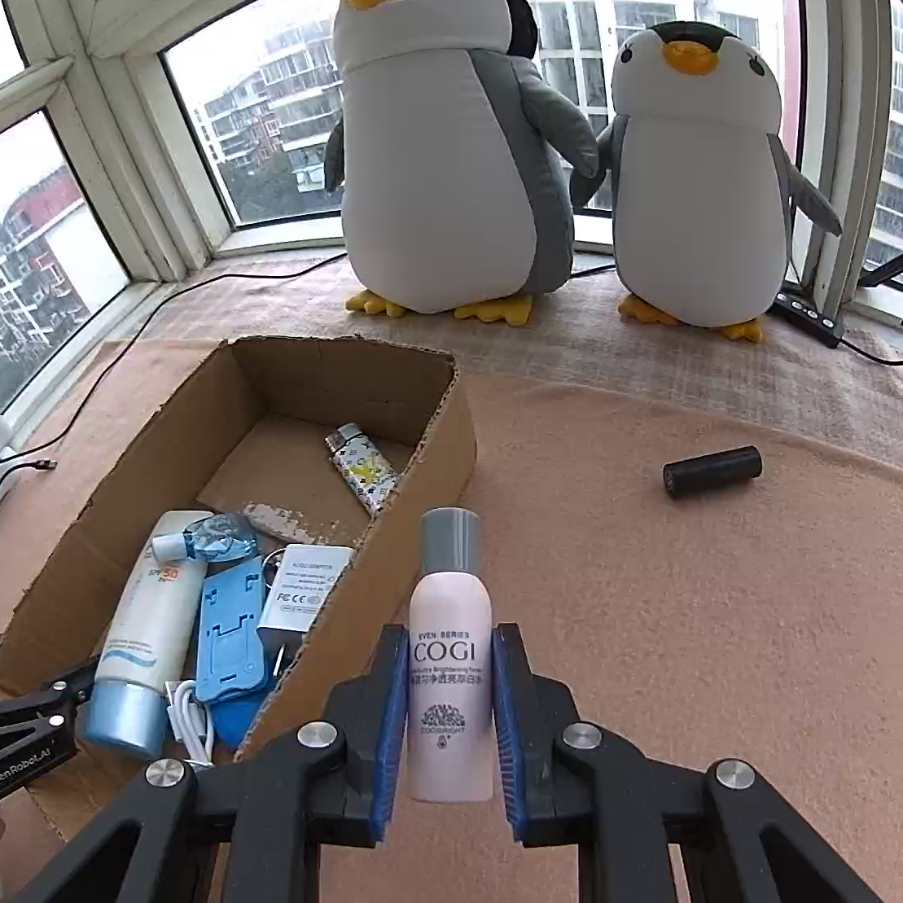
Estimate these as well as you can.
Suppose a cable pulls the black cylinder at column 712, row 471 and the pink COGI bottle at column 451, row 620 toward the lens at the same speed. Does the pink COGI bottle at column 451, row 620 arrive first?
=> yes
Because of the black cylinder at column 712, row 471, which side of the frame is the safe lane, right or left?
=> left
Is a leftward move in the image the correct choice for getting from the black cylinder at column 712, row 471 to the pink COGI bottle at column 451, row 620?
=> yes
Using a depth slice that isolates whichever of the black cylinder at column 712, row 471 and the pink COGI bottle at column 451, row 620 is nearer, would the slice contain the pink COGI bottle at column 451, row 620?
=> yes
